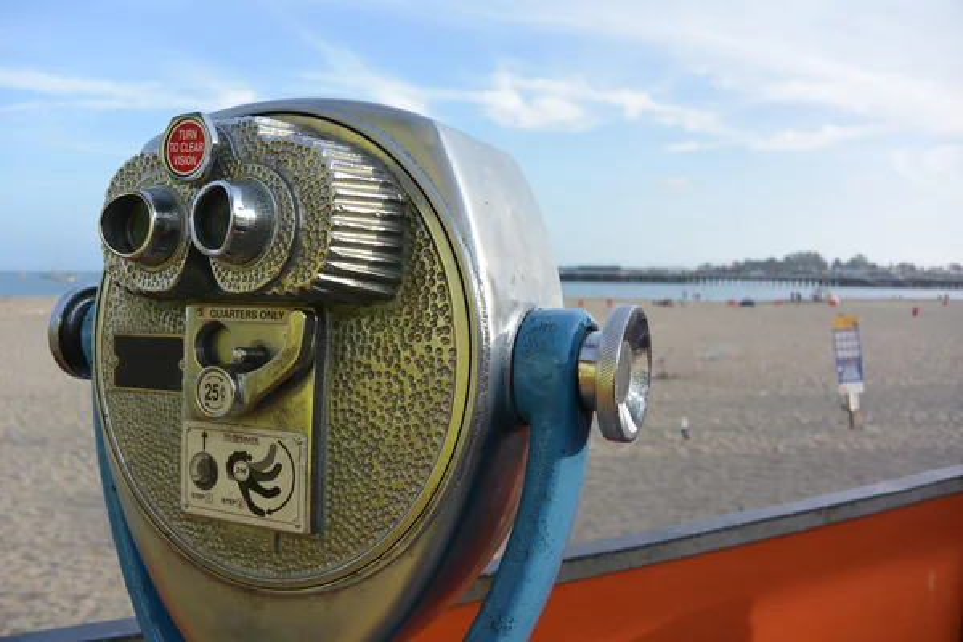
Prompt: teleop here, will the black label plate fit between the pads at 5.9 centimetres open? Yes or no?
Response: yes

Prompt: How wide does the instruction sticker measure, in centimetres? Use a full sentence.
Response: The instruction sticker is approximately 9.1 centimetres in width.

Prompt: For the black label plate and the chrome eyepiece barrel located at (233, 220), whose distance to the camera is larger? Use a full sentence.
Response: Comparing the chrome eyepiece barrel located at (233, 220) and the black label plate, the more distant object is the black label plate.

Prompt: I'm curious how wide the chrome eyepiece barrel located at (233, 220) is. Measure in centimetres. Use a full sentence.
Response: The real-world width of the chrome eyepiece barrel located at (233, 220) is close to 5.8 centimetres.

